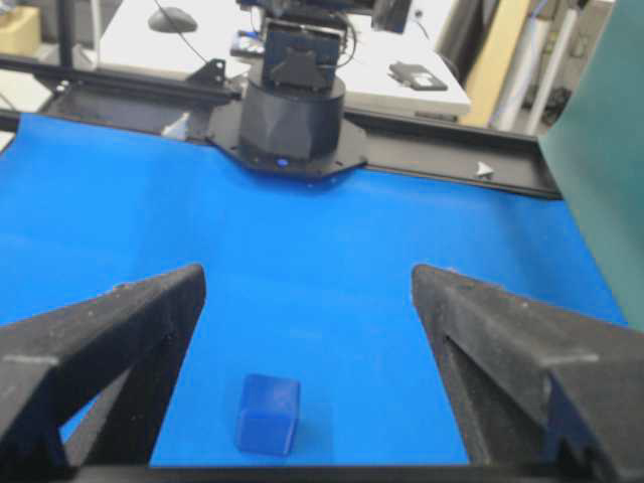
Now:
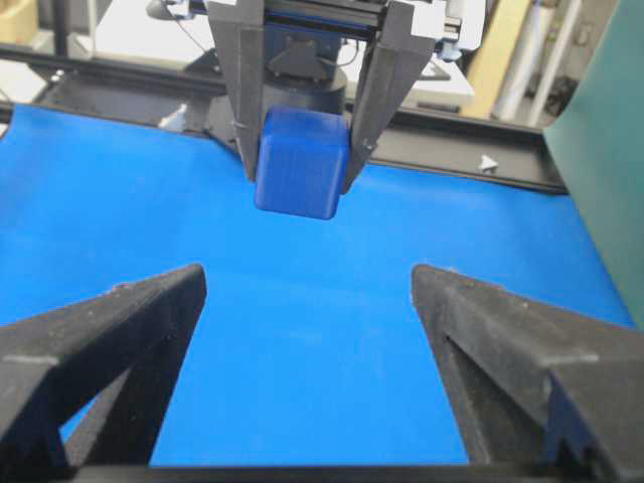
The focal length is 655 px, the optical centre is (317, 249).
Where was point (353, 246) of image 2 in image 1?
[352, 249]
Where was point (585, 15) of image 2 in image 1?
[580, 28]
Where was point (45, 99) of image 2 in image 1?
[51, 108]
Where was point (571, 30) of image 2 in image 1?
[567, 42]
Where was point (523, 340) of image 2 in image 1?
on the gripper
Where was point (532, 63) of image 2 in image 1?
[529, 75]
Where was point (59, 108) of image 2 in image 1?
[65, 117]
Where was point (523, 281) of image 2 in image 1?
[518, 283]
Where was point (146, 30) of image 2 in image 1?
[149, 43]
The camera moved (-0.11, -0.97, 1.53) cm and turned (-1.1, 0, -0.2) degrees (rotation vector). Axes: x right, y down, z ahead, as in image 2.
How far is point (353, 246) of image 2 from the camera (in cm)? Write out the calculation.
In image 1: (352, 249)
Lens distortion: small
Without the rotation = (352, 249) rotated by (1.1, 0, 0.2) degrees = (352, 237)
Shift in y = 237 − 246 = -9 px, too small to triangulate
Depth by eye ≈ 66.1 cm
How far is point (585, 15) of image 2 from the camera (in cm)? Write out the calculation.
In image 1: (580, 28)
Lens distortion: small
Without the rotation = (580, 28) rotated by (1.1, 0, 0.2) degrees = (583, 15)
Shift in x = 583 − 585 = -2 px, too small to triangulate
Depth by eye ≈ 290.7 cm
